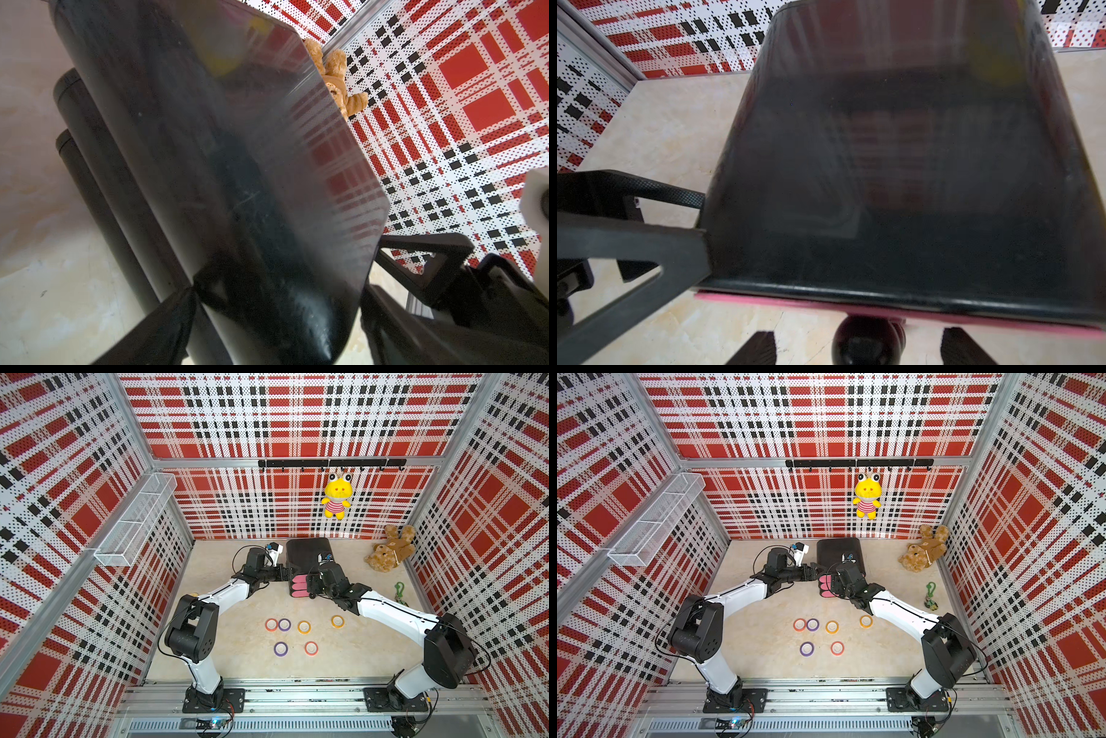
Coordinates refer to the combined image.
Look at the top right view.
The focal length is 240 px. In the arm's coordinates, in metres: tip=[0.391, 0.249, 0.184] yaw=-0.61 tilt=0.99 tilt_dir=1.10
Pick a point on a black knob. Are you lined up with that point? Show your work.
Black knob: at (863, 358)
Spot straight below the gripper: (861, 349)
Error right in the image ≈ 0.000 m
Error up in the image ≈ -0.002 m
Image right, in the arm's axes = (cos(yaw), sin(yaw)) = (cos(-0.61), sin(-0.61)) = (0.820, -0.573)
Image up, in the arm's axes = (-sin(yaw), cos(yaw)) = (0.573, 0.820)
Move = error right × image right + error up × image up = 0.000 × (0.820, -0.573) + (-0.002) × (0.573, 0.820) = (-0.001, -0.002) m
Target = tip + move = (0.391, 0.249) + (-0.001, -0.002) = (0.390, 0.247) m
Length of the move = √((-0.001)² + (-0.002)²) = 0.002 m
Lined up (within 0.02 m)? 0.002 < 0.02, so yes
